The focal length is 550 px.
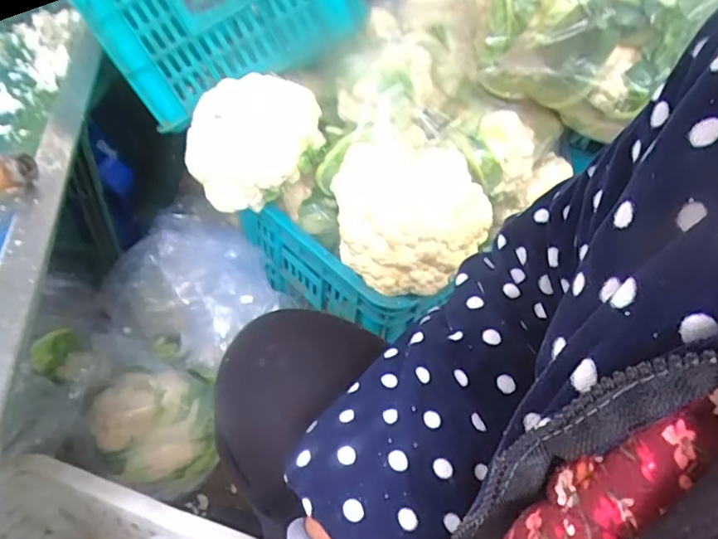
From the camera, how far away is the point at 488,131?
0.75 m

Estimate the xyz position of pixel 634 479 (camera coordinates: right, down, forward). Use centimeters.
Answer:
(7.1, 5.4, 14.1)

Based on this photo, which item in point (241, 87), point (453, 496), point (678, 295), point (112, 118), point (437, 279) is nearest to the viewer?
point (678, 295)

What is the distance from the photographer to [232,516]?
752 mm

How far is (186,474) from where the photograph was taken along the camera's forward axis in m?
0.70

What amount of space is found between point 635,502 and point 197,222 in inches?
31.98

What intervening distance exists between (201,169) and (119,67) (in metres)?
0.23

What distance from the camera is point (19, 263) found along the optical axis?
0.44 metres

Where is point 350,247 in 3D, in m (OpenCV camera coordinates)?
(-0.010, -0.026, 0.646)

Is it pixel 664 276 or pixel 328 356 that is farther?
pixel 328 356

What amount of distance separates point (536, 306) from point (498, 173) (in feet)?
1.56

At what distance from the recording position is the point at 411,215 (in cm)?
61.9

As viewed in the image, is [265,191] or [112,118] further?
[112,118]

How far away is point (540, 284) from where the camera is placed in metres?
0.29

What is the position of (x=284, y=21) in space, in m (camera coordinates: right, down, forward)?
(-0.094, -0.315, 0.698)

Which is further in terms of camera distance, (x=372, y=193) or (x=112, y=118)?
(x=112, y=118)

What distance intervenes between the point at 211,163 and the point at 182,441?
361 millimetres

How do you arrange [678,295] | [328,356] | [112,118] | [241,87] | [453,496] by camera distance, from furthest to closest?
1. [112,118]
2. [241,87]
3. [328,356]
4. [453,496]
5. [678,295]

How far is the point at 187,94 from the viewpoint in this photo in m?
0.83

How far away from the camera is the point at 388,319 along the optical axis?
655mm

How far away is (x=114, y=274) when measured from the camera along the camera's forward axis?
0.79m

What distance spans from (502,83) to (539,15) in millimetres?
125

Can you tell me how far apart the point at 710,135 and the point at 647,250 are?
0.04 metres
